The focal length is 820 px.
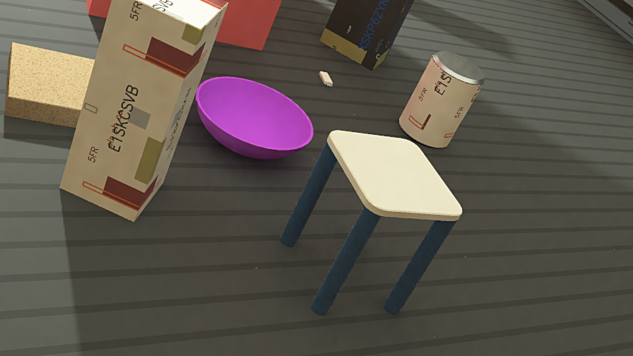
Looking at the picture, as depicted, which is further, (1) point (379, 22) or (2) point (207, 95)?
(1) point (379, 22)

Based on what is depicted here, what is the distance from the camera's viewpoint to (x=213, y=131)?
853mm

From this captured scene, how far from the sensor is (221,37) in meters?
1.081

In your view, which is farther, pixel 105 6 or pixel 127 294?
pixel 105 6

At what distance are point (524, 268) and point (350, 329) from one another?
28.8 centimetres

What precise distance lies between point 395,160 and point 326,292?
133 millimetres

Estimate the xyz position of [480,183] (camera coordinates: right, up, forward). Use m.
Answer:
(0.211, -0.007, 1.052)

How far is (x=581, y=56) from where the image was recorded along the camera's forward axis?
5.479 feet

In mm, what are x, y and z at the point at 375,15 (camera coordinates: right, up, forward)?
(84, 232, 1167)

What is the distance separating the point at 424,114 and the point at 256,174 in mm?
282

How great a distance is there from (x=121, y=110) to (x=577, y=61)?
1190 millimetres

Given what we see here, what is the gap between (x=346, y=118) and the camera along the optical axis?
3.451ft

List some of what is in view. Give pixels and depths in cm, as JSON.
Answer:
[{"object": "bowl", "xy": [252, 118], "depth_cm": 94.6}, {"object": "plug", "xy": [326, 79], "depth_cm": 110.6}, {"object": "can", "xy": [441, 99], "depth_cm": 103.4}, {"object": "box", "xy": [139, 99], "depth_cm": 66.8}]

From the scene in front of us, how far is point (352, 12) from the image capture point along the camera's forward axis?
1.177m

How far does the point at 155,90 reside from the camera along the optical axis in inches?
26.03

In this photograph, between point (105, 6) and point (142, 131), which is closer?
point (142, 131)

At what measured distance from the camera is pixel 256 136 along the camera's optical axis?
92.2cm

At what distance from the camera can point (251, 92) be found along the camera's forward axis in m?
0.950
